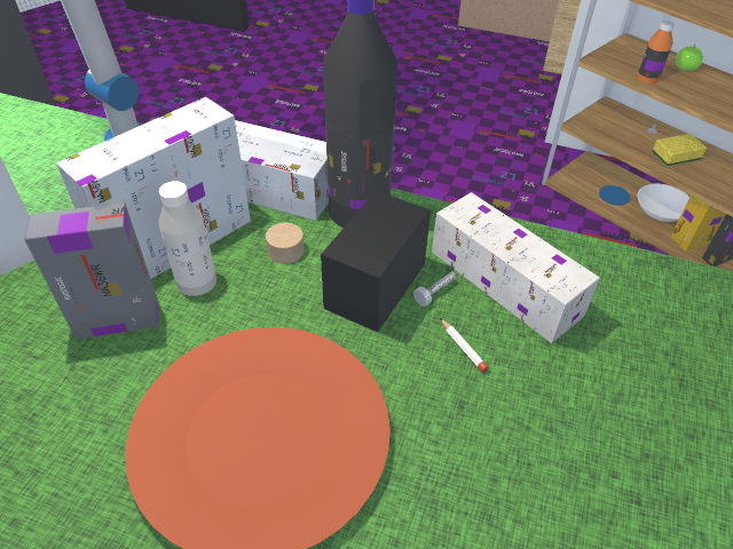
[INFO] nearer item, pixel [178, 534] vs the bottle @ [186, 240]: pixel [178, 534]
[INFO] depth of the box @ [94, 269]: 685 mm
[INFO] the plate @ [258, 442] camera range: 663 mm
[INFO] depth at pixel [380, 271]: 707 mm
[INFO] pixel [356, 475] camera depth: 630 mm
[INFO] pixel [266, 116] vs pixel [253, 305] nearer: pixel [253, 305]
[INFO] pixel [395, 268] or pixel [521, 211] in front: pixel [395, 268]
